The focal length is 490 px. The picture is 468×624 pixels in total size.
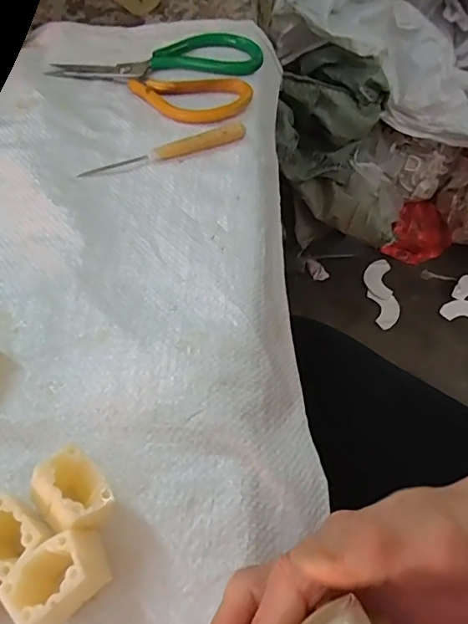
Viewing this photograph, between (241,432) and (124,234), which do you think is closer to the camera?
(241,432)

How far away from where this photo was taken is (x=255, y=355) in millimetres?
300

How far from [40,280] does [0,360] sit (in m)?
0.059

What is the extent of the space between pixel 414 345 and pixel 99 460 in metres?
0.932

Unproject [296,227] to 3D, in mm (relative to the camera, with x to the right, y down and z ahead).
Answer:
(134, -180, 1046)

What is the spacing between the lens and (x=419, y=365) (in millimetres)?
1047

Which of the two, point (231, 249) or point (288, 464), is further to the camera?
point (231, 249)

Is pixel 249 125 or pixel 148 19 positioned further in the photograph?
pixel 148 19

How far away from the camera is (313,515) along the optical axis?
0.871 feet

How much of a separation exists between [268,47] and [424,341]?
78.2cm

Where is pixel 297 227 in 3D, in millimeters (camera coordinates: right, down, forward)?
(137, -180, 1044)

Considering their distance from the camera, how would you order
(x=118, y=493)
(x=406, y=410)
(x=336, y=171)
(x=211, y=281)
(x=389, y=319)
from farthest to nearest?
(x=389, y=319)
(x=336, y=171)
(x=406, y=410)
(x=211, y=281)
(x=118, y=493)

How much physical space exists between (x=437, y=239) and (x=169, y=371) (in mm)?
1039

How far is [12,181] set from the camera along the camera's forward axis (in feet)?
1.232

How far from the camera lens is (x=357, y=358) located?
0.499 meters

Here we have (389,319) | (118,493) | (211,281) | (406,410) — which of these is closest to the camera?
(118,493)

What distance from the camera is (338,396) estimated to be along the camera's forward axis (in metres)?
0.530

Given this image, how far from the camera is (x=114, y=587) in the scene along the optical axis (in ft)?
0.772

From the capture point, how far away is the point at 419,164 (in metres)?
1.058

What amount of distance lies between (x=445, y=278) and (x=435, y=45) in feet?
1.653

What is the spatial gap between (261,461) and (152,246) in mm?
167

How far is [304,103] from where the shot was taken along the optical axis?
847mm

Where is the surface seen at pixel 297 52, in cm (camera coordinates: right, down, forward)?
(11.5, -46.6, 87.4)
